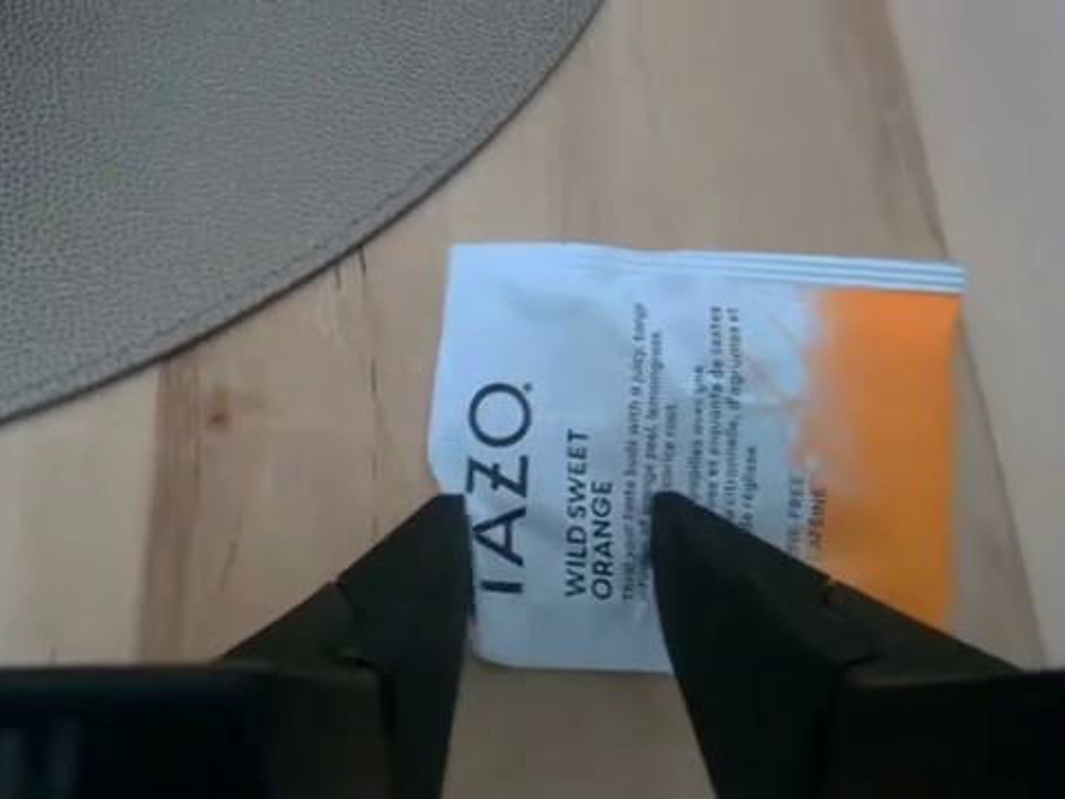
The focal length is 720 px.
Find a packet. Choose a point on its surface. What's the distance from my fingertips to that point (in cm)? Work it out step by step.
Where the fingertips would meet: pixel (562, 532), depth ≈ 11.0 cm
Packet: pixel (724, 378), depth ≈ 10.5 cm
Forward = object depth - fingertip depth = 10.5 - 11.0 = -0.5 cm
Right of the fingertips ≈ 2.3 cm
Down from the fingertips ≈ -2.3 cm
Straight-line distance = sqrt(forward^2 + right^2 + down^2) = sqrt((-0.5)^2 + 2.3^2 + (-2.3)^2) = 3.3 cm
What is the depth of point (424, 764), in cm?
7.7
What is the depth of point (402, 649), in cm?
6.5
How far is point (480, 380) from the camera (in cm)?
10.6
